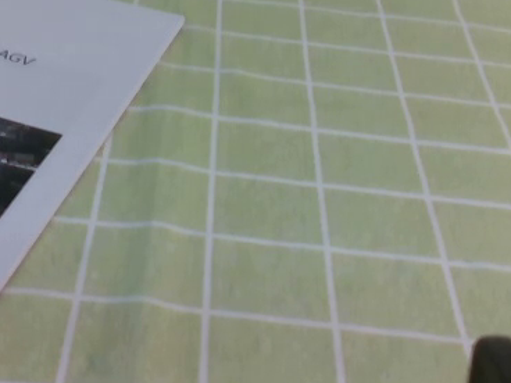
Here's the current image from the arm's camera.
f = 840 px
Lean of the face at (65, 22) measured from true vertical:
90 deg
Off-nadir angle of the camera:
49 deg
